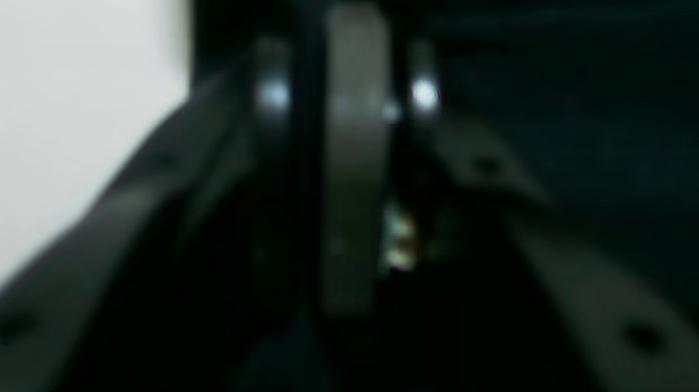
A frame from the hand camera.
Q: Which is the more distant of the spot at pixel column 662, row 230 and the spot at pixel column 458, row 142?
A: the spot at pixel column 662, row 230
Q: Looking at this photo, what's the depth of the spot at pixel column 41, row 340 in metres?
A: 0.063 meters
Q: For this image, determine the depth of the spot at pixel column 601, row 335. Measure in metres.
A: 0.066 meters
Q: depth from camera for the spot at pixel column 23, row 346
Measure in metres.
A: 0.062 meters
